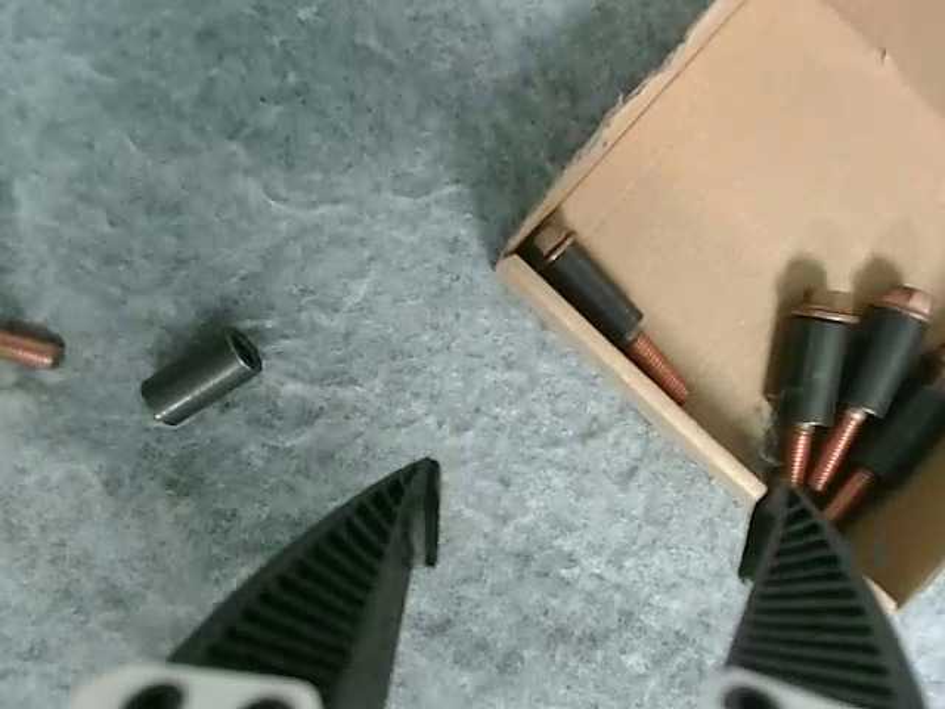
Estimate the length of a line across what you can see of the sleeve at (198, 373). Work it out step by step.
Actual size ~ 1.9 cm
Edge pixels: (184, 352), (216, 400)
Size in the image = sqrt((216 - 184)**2 + (400 - 352)**2) = 58 px
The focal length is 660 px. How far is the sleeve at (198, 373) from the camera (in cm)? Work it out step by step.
Depth = focal length * actual size / size in the image = 660 * 1.9 / 58 = 21.6 cm
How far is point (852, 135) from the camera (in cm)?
22.5
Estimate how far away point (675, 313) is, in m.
0.227
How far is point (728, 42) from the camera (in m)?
0.221
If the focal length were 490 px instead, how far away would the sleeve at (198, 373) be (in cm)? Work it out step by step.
Depth = focal length * actual size / size in the image = 490 * 1.9 / 58 = 16.1 cm
